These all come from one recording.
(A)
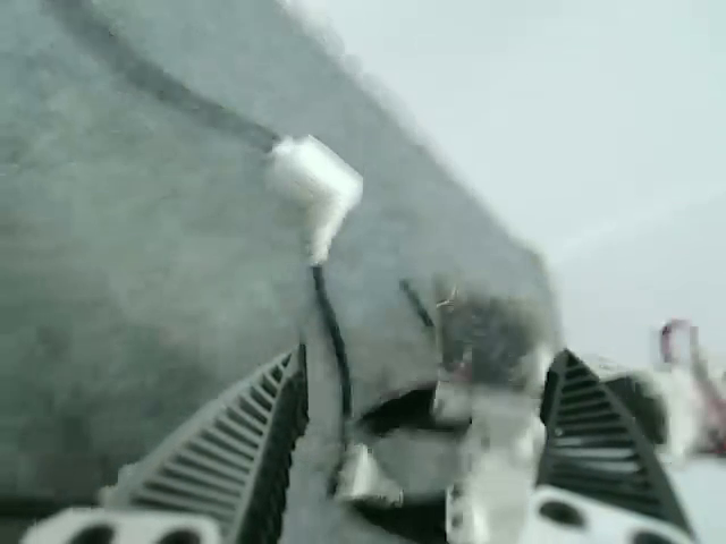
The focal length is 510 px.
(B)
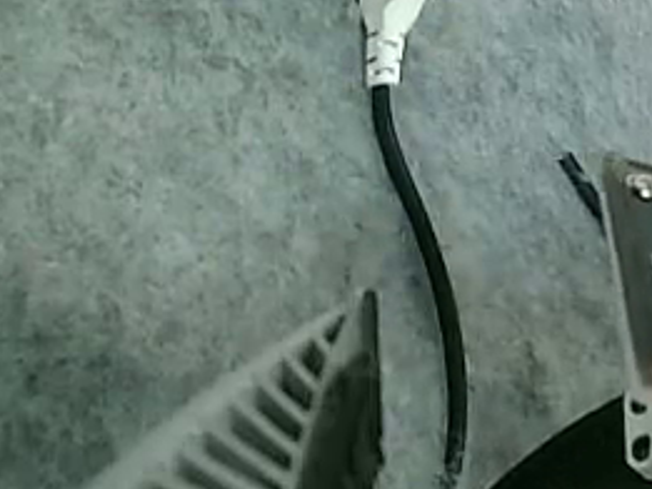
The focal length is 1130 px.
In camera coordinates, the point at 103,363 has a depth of two hundred fifteen millimetres.
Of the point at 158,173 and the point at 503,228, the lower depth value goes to the point at 158,173.
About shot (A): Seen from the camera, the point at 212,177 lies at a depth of two hundred fifty-six millimetres.
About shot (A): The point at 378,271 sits three hundred sixty millimetres from the camera.
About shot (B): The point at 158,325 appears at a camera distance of two hundred twenty-six millimetres.
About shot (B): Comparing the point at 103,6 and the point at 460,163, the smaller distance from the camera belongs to the point at 103,6.
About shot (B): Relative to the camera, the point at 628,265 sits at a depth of one hundred fifty-three millimetres.
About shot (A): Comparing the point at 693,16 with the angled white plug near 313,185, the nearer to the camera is the angled white plug near 313,185.
